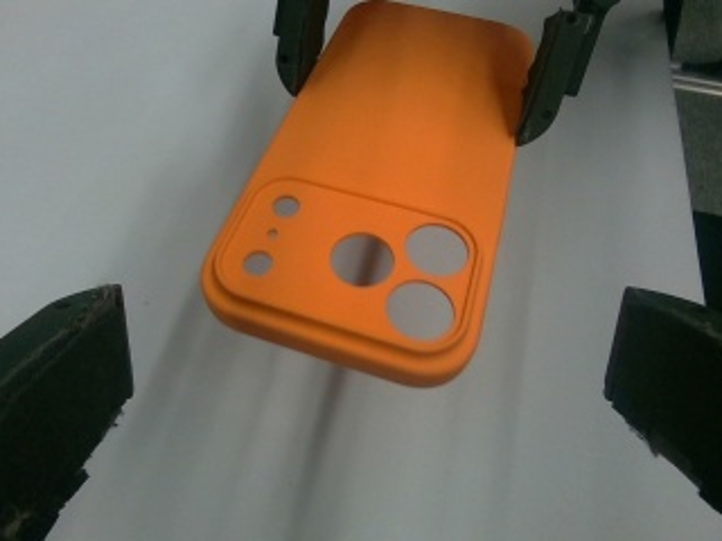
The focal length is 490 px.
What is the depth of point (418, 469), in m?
0.199
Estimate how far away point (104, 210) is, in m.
0.255
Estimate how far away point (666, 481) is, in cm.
19.9
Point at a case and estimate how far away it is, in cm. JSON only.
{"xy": [377, 213], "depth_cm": 13.9}
